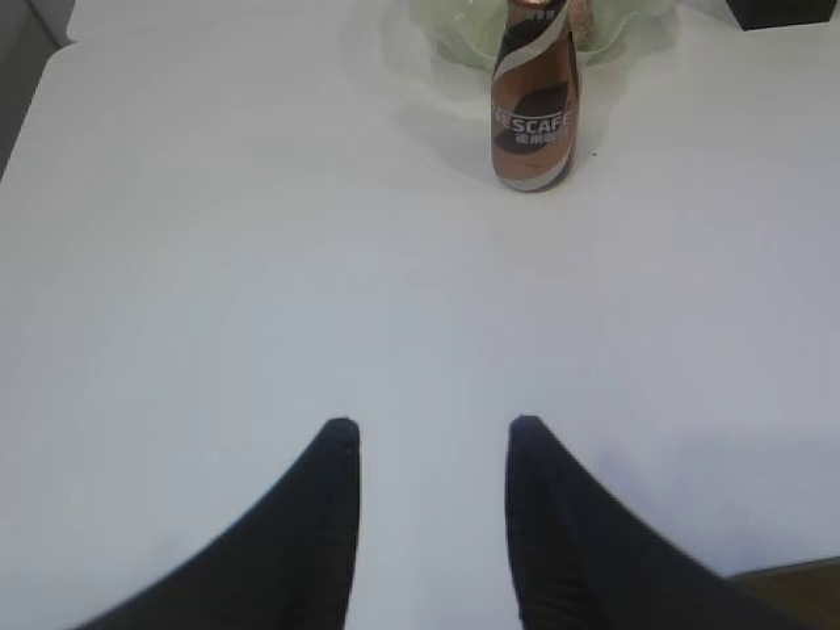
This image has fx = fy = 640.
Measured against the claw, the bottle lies right.
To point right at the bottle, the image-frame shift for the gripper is up.
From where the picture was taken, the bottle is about 38.9 cm away.
